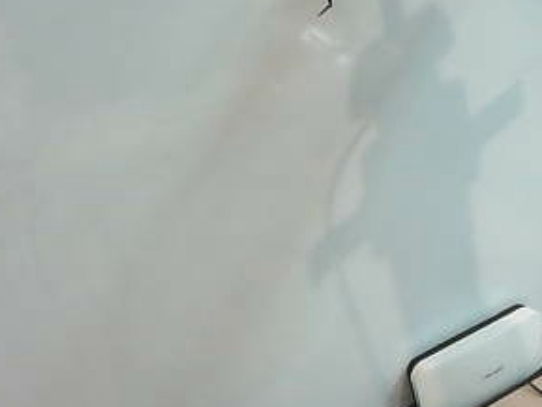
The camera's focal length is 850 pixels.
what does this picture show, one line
A mostly bare pale surface with a shadow cast across it and a white, dark-edged object in the bottom right corner.

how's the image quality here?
It's soft and low in contrast, with a small bright glare spot near the top.

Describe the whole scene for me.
A pale, glossy blue-grey surface fills most of the view, with a soft shadow of an irregular shape on the right. A white, rounded device-like object with a dark edge sits in the lower right corner, next to a bit of tan surface. A small dark pointed thing pokes in at the top edge.

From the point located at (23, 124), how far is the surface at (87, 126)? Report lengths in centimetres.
roughly 3.6 cm

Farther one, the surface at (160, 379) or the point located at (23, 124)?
the surface at (160, 379)

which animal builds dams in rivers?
Beavers do, using branches and mud.

